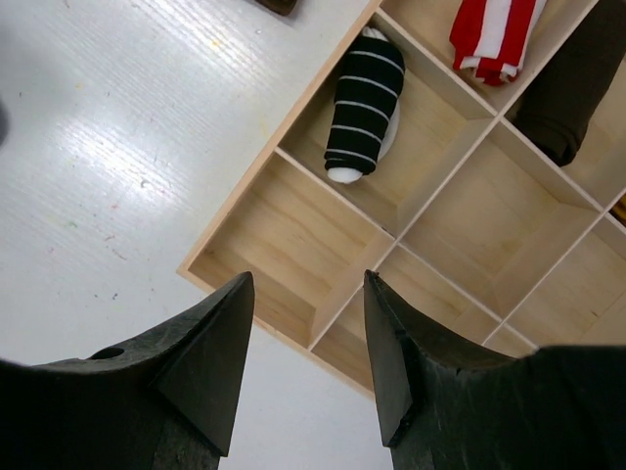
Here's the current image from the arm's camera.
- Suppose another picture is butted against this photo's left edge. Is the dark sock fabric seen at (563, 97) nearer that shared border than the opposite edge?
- no
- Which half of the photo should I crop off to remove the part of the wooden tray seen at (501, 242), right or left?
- right
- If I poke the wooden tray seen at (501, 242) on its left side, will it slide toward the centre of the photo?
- no
